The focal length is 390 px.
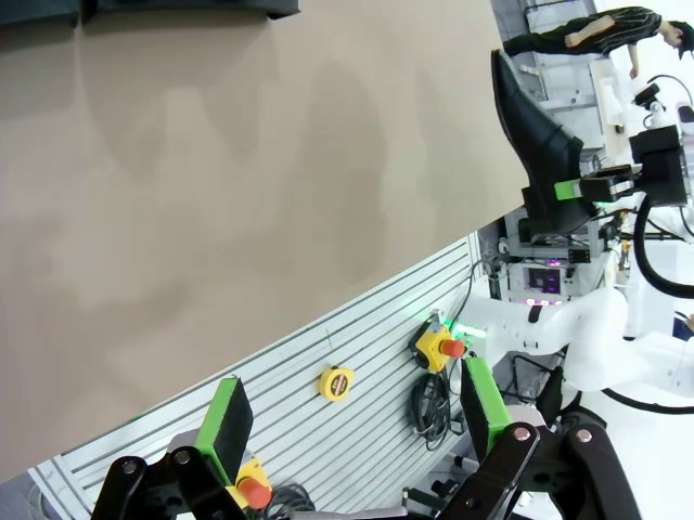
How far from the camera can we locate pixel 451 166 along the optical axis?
662mm

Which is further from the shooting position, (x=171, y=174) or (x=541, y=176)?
(x=541, y=176)

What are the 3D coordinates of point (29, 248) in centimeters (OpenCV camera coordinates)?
(-27.2, -1.5, 25.9)

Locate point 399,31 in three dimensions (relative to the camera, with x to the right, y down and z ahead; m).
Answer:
(0.084, -0.379, 0.559)

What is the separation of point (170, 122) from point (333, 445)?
612 millimetres

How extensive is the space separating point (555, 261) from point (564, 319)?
6.510ft

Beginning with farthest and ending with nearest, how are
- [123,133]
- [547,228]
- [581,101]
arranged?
[581,101] → [547,228] → [123,133]

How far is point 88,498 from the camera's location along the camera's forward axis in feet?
1.279

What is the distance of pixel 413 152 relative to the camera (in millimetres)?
589

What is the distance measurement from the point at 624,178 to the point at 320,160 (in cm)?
35.9

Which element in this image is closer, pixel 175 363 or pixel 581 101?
pixel 175 363

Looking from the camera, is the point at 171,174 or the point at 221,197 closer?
the point at 171,174

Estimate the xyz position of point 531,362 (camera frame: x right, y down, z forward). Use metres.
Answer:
(1.576, 0.825, 3.070)

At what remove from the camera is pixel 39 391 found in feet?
0.864

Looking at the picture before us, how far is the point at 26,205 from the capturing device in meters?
0.254

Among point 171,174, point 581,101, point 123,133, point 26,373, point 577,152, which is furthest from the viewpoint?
point 581,101

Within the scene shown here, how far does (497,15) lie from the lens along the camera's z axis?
2746 mm

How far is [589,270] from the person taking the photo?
2.337m

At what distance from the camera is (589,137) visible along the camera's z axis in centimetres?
312.7

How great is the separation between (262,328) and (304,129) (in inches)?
9.34

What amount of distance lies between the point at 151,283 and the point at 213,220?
0.089 meters

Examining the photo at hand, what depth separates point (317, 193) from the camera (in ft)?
1.540

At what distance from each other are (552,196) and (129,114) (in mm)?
497
